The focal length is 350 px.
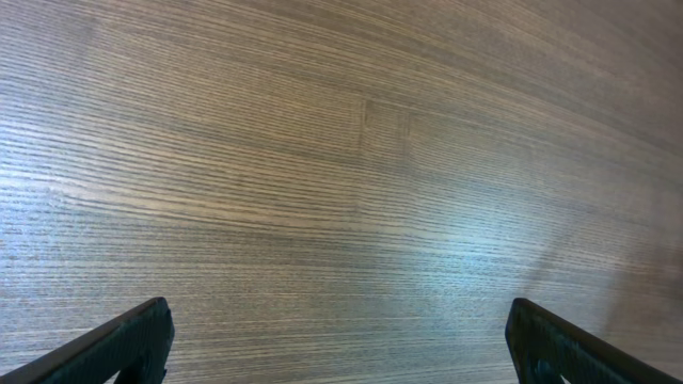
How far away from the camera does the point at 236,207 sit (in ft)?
0.652

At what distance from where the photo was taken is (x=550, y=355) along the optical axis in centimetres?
7.6

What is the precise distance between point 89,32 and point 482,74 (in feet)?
0.918

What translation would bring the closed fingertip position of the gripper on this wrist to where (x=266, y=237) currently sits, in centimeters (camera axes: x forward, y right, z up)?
(10.8, -4.3, 0.8)

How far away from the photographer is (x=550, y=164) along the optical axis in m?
0.316

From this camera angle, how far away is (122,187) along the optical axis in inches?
6.97

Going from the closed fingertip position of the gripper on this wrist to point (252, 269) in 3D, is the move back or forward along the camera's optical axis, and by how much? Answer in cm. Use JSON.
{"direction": "forward", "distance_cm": 10.2}

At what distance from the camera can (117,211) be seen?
175mm

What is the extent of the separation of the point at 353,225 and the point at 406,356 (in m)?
0.095

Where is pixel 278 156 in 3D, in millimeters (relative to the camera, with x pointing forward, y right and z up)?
(213, -39, 23)

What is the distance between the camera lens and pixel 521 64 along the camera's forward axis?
31.9 centimetres

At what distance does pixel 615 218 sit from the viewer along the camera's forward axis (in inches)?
13.63

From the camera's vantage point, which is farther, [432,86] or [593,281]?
[593,281]

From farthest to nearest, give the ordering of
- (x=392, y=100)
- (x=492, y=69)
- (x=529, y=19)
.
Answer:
(x=529, y=19) → (x=492, y=69) → (x=392, y=100)

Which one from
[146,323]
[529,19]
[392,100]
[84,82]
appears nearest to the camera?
[146,323]

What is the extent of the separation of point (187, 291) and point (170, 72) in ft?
0.401

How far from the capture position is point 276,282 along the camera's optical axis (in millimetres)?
202

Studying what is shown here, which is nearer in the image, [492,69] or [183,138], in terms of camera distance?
[183,138]

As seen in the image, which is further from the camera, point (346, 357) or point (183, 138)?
point (346, 357)

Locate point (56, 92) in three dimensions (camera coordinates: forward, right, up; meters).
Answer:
(0.171, -0.143, 0.050)

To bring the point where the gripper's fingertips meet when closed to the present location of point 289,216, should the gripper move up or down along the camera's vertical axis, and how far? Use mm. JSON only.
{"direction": "up", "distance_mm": 20}

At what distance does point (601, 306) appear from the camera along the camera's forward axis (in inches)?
12.56

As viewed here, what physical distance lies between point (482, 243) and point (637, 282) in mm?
211

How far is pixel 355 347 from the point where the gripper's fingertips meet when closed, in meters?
0.137

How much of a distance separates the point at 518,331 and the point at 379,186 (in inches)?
6.16

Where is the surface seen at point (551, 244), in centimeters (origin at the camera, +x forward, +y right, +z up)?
(30.2, 18.4, -4.5)

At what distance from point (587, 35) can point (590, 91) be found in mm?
65
